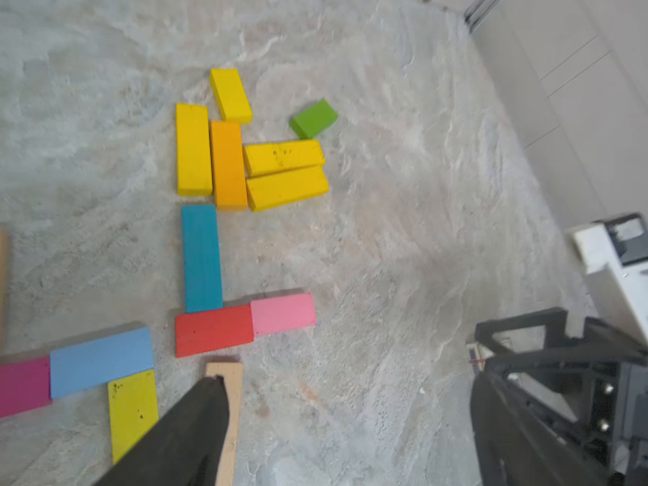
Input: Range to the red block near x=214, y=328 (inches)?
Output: 11.4
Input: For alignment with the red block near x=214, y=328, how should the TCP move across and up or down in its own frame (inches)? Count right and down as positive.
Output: (-4.4, 5.4)
